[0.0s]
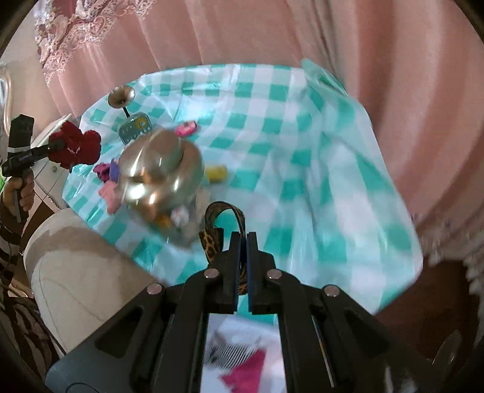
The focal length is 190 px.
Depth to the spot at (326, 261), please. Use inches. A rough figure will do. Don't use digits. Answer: Nine inches
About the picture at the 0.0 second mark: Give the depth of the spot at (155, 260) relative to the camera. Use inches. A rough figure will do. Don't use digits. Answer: Eleven inches
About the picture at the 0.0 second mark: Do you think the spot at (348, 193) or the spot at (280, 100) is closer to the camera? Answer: The spot at (348, 193)
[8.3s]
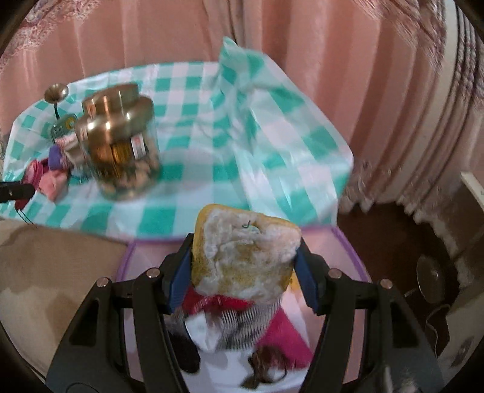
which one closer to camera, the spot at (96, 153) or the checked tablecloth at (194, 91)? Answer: The spot at (96, 153)
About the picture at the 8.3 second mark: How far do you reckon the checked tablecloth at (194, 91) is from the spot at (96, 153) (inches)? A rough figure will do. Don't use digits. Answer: Nineteen inches
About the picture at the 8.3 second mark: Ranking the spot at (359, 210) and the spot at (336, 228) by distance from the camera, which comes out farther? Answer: The spot at (359, 210)
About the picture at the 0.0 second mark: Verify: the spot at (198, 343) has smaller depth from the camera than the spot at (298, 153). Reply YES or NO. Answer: YES
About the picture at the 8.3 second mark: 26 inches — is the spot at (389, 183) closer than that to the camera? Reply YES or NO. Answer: NO
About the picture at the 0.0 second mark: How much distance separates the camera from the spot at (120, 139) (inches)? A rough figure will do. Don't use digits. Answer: Twenty-two inches
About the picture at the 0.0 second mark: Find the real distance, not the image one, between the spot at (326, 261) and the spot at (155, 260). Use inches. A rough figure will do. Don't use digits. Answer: Eleven inches
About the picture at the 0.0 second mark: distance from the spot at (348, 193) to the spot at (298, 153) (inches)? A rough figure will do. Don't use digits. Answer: Eight inches
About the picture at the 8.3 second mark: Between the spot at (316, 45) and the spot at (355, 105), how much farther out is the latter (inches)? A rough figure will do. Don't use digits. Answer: Seven inches
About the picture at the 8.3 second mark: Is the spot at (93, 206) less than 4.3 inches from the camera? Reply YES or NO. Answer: NO
